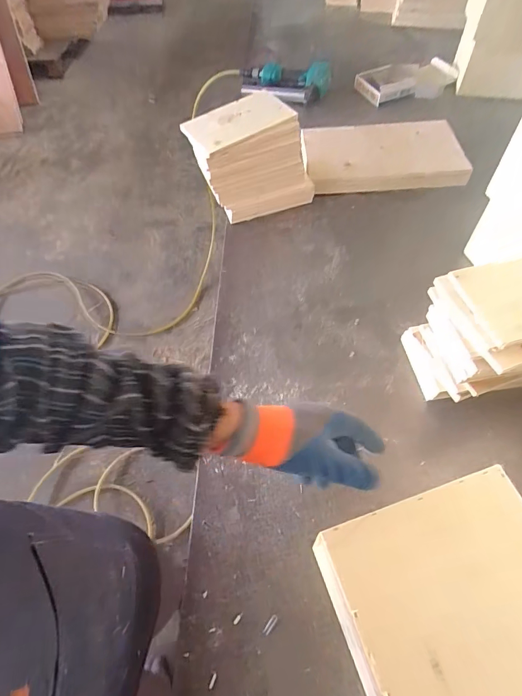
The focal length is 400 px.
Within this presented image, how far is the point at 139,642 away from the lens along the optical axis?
540 mm

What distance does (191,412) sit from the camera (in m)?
0.34

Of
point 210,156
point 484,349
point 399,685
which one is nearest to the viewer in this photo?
point 399,685

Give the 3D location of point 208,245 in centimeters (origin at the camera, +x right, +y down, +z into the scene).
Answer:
(-25.3, -49.2, 190.9)

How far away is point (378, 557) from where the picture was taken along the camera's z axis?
384 millimetres

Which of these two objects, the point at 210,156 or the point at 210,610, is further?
the point at 210,156

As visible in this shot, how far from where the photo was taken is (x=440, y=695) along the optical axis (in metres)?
0.32

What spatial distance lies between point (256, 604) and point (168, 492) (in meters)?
0.95

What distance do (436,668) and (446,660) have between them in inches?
0.47

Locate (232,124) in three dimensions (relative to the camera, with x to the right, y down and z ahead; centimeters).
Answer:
(-5.2, -40.5, 71.8)

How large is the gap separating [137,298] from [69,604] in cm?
140.2

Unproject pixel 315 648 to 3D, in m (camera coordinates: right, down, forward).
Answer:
(0.060, 0.333, 0.440)

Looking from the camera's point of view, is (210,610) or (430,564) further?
(210,610)

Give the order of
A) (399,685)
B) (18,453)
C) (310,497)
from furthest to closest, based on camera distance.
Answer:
1. (18,453)
2. (310,497)
3. (399,685)

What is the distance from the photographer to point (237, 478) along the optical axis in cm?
55.3

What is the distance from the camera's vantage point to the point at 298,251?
0.78m

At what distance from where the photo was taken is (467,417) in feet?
1.92

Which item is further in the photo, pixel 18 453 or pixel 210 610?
pixel 18 453

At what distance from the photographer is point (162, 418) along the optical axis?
1.103 ft

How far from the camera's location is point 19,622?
34.2 cm

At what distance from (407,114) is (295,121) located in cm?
63.2

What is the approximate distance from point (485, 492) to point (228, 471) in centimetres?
31.6

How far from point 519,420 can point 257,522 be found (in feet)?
1.30
